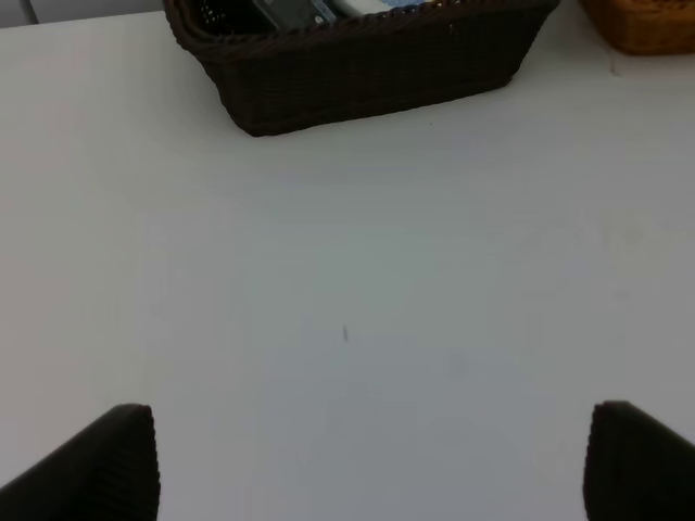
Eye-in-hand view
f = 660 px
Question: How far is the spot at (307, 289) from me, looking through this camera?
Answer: 45.6 cm

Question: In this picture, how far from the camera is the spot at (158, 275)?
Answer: 46.1 cm

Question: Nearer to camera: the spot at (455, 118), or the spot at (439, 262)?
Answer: the spot at (439, 262)

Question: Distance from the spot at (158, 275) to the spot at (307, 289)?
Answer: 10.5 cm

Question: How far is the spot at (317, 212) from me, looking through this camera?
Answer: 49.7 cm

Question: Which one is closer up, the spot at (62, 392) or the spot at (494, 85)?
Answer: the spot at (62, 392)

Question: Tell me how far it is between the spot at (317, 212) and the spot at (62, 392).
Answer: 21.2 cm

